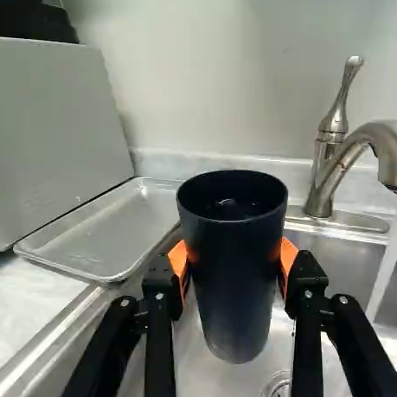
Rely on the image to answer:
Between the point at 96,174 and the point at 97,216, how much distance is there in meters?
0.09

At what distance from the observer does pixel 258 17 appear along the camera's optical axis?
1.251 feet

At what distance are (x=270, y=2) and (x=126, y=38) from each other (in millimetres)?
327

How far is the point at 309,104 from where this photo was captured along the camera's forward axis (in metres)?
0.40

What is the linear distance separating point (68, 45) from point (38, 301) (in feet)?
1.43

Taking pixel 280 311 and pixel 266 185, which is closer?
pixel 266 185

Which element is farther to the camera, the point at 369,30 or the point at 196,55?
the point at 196,55

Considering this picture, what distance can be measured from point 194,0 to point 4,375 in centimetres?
63.1

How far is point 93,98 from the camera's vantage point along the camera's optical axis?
1.570 feet

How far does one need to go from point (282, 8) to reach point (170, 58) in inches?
9.86

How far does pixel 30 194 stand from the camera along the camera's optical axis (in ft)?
1.31

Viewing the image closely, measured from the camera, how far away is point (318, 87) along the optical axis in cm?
38.3

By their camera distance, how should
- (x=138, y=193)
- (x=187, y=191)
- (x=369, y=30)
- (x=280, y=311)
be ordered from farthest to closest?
(x=138, y=193) → (x=280, y=311) → (x=369, y=30) → (x=187, y=191)

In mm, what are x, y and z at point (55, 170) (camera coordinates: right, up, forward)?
(-263, 50, 430)

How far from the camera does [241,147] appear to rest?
19.87 inches

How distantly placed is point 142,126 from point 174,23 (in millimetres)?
250

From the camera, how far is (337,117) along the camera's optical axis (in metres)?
0.30

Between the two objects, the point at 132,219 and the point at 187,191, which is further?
the point at 132,219

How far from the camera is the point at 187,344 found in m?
0.41

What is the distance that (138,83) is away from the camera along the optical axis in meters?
0.55

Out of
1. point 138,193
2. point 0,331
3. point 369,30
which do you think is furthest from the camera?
point 138,193

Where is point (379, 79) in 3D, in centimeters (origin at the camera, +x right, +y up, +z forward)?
(33.0, 22.0, 33.3)

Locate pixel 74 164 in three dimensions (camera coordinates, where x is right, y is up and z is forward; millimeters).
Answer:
(-245, 69, 463)
